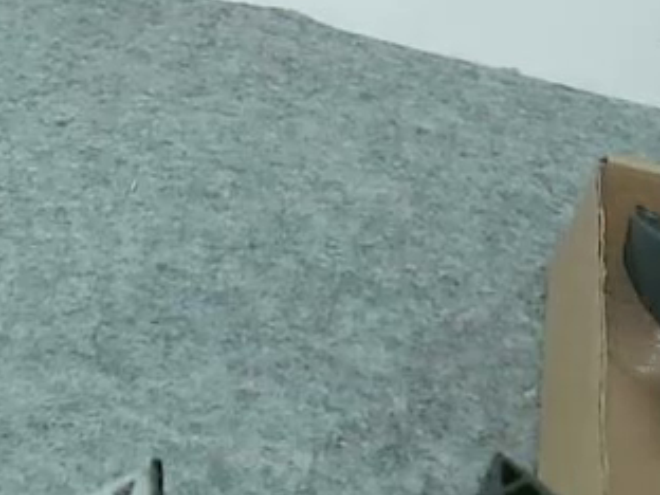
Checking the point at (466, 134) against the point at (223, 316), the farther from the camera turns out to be the point at (466, 134).
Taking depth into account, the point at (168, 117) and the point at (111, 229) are 8.3 cm apart.
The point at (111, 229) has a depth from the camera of 37.9 cm.
